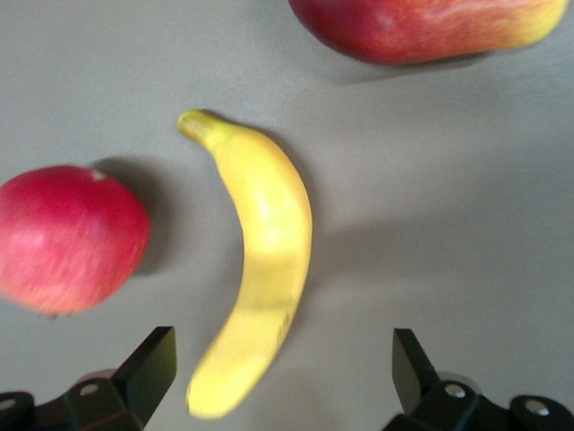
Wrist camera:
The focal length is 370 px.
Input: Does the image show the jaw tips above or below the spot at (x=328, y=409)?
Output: Above
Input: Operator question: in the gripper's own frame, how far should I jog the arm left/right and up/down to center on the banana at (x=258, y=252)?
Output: Left 15 millimetres, then up 36 millimetres
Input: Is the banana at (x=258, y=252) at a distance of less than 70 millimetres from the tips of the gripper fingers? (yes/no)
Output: Yes
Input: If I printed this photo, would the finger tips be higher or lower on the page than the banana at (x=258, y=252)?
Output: Lower
